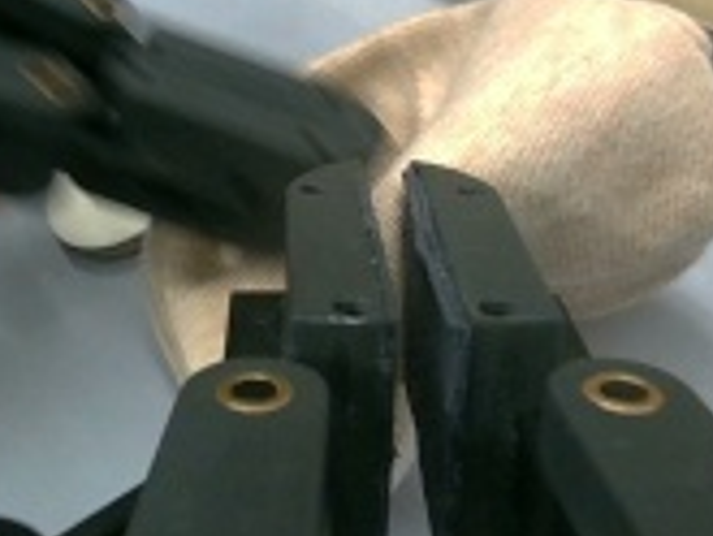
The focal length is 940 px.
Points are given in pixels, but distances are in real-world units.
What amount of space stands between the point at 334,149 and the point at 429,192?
0.024 metres

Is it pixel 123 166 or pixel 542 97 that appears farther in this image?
pixel 123 166

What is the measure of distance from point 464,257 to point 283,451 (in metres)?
0.028

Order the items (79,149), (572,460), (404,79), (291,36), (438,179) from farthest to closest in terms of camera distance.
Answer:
(291,36), (404,79), (79,149), (438,179), (572,460)

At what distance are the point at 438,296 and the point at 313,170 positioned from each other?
3.6 cm

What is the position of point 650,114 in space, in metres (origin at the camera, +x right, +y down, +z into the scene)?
(0.031, -0.016, 0.099)

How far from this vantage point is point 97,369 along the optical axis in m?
0.180

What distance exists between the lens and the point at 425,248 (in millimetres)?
87

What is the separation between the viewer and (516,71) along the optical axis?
3.99 inches

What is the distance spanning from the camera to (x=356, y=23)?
0.217 meters

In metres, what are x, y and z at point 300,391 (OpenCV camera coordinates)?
(-0.004, 0.009, 0.068)

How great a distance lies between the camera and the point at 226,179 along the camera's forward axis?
0.117 m

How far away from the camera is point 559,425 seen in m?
0.067

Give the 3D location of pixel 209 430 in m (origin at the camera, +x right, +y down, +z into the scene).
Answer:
(-0.010, 0.011, 0.064)

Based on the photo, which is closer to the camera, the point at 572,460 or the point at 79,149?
the point at 572,460

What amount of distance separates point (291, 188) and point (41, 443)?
10.1 centimetres

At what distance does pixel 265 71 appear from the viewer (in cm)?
12.2

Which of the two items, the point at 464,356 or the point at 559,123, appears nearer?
the point at 464,356

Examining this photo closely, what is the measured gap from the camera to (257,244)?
0.429 ft

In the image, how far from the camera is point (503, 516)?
0.078m

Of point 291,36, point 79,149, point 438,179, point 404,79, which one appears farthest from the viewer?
point 291,36

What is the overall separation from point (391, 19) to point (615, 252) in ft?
0.396

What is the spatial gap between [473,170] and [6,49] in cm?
6.8
